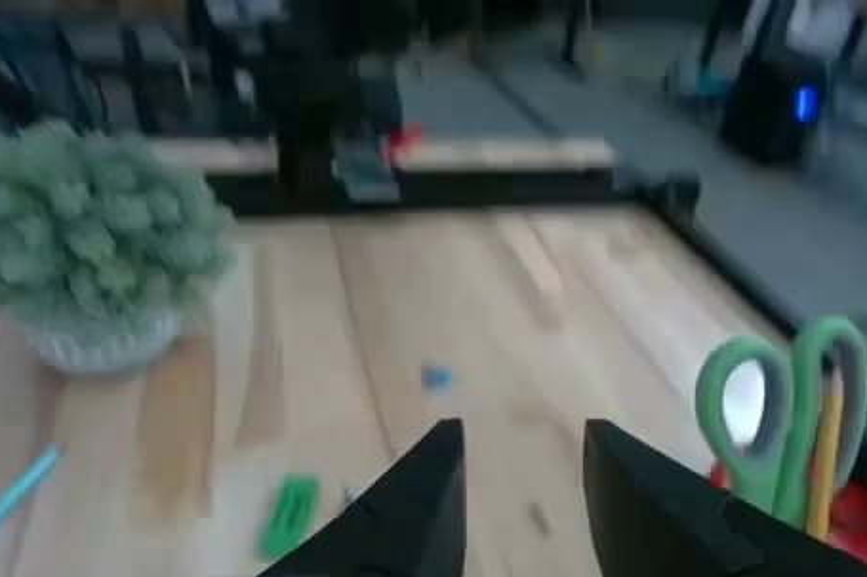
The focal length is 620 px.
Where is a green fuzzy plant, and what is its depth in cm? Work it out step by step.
Pixel: (82, 238)
Opposite edges: (67, 321), (107, 138)
Size in the image = √((107 − 67)² + (321 − 138)²) = 187 px
True size ≈ 10.5 cm
Distance = focal length × true size ÷ size in the image = 620 × 10.5 ÷ 187 = 34.8 cm
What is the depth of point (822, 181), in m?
3.28
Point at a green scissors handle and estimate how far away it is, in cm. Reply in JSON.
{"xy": [768, 467], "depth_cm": 22.7}
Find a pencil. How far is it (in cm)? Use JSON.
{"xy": [831, 406], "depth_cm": 23.7}
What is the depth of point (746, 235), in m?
2.65
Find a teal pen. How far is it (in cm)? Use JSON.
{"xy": [10, 497], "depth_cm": 31.7}
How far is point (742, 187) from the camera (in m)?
3.08
